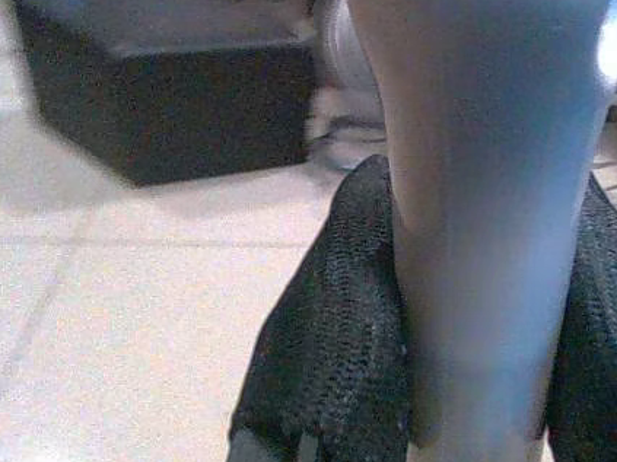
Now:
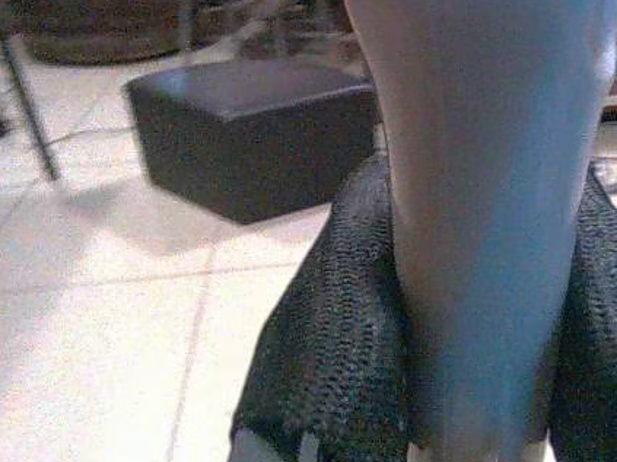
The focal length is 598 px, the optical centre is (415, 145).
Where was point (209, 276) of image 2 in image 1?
[80, 243]
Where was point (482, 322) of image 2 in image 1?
moved
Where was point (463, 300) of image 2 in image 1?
moved
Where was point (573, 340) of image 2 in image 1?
on the gripper
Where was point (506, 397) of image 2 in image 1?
on the gripper
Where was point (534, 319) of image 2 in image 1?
on the gripper
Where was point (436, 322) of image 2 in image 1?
moved
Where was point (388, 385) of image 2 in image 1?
on the gripper
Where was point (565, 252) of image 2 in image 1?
on the gripper
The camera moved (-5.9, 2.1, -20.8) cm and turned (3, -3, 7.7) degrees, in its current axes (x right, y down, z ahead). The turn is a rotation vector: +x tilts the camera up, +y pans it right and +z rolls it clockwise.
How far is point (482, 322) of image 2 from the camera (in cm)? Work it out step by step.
Match in image 1: it moved, so can't triangulate
Depth ≈ 6.0 cm
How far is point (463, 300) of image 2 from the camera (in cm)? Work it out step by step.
Match in image 1: it moved, so can't triangulate
Depth ≈ 5.9 cm
